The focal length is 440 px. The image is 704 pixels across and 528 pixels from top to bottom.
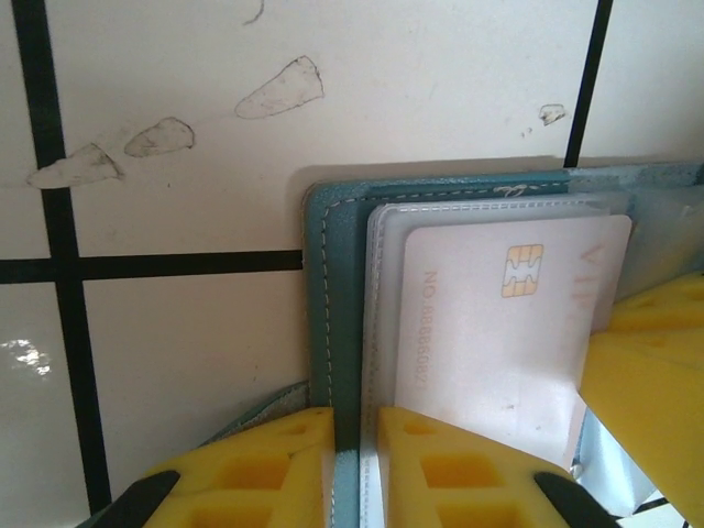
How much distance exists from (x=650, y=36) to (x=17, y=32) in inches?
4.61

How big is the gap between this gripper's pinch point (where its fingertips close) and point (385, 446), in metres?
0.017

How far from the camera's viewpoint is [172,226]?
0.073 meters

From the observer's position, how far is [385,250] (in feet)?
0.268

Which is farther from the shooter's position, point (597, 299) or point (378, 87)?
point (597, 299)

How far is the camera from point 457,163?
87mm

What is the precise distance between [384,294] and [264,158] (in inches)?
1.31

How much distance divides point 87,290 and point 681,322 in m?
0.121

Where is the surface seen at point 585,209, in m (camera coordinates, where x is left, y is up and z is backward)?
(-0.052, 0.013, -0.096)

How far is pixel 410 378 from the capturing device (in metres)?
0.092

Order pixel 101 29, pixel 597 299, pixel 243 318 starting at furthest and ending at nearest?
pixel 597 299 > pixel 243 318 > pixel 101 29

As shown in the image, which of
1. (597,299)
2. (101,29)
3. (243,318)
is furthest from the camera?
(597,299)

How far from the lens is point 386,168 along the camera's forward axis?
82mm

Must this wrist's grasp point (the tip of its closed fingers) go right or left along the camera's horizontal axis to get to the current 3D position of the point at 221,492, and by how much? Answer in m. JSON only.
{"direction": "left", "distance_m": 0.019}

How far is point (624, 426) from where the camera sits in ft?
0.301

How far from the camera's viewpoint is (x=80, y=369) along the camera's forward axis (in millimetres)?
75

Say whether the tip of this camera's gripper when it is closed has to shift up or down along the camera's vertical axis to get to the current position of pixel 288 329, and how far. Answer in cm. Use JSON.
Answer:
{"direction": "up", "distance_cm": 2.2}

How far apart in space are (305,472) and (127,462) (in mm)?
43

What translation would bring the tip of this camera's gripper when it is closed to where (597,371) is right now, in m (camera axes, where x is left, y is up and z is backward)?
(-0.055, 0.010, -0.005)

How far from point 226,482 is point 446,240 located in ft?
0.187

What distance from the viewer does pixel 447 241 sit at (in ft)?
0.278

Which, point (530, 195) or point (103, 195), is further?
point (530, 195)

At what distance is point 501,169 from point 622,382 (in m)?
0.052

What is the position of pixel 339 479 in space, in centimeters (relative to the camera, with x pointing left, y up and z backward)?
(0.2, -4.8, -9.8)

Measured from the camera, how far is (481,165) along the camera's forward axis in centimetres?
8.9

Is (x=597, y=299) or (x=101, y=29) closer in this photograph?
(x=101, y=29)

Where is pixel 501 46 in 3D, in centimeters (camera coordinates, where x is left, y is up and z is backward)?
(-2.9, 4.2, -8.3)
